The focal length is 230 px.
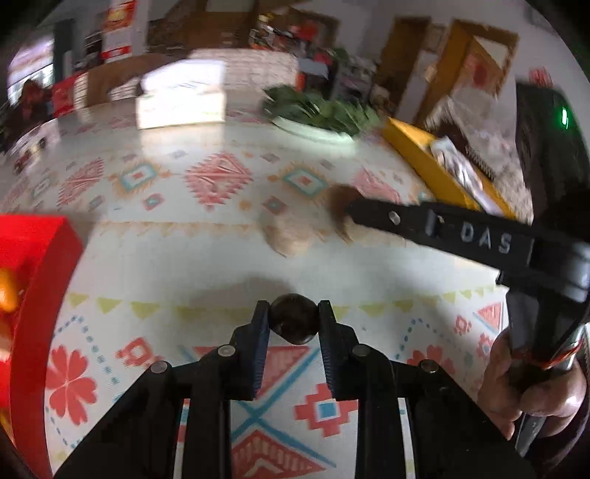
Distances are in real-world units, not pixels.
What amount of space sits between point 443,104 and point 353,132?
1623 mm

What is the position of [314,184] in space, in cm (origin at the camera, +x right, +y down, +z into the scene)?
(2.2, -6.7, 23.1)

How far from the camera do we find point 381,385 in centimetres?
5.7

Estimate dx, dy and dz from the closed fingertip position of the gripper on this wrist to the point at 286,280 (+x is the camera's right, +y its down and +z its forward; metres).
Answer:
(-0.005, -0.014, 0.019)

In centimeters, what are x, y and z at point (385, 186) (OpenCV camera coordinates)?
(11.6, -7.8, 26.5)

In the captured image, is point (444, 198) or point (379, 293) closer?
point (379, 293)

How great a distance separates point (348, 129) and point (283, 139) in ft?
0.311

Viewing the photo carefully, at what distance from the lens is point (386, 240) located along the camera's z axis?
0.648 feet

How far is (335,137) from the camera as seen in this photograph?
1.000 feet

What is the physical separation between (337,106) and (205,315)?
0.323 metres

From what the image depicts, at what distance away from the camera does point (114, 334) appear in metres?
0.097

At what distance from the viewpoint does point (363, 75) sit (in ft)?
8.995

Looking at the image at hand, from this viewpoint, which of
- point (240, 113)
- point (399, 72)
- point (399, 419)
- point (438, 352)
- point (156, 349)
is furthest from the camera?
point (399, 72)

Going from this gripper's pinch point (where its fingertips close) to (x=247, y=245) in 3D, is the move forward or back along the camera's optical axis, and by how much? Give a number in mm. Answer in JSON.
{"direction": "forward", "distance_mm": 31}

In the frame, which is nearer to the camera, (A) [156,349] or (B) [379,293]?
(A) [156,349]

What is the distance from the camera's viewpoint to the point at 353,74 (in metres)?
2.776

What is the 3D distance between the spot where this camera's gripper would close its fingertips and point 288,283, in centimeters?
2.2

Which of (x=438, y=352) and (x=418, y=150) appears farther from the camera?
(x=418, y=150)

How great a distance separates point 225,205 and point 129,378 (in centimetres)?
15.0

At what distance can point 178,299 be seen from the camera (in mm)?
124

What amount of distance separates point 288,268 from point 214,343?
0.071m

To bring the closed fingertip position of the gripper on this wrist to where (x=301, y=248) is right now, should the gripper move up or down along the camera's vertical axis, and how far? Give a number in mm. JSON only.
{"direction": "up", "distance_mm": 35}

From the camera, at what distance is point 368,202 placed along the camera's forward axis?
5.19 inches

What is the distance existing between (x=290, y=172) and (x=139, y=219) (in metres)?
0.159

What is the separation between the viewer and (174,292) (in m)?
0.126

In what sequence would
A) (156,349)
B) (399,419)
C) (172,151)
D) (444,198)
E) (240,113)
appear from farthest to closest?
(240,113) → (444,198) → (172,151) → (156,349) → (399,419)

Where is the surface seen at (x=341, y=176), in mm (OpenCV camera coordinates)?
(56, -85, 255)
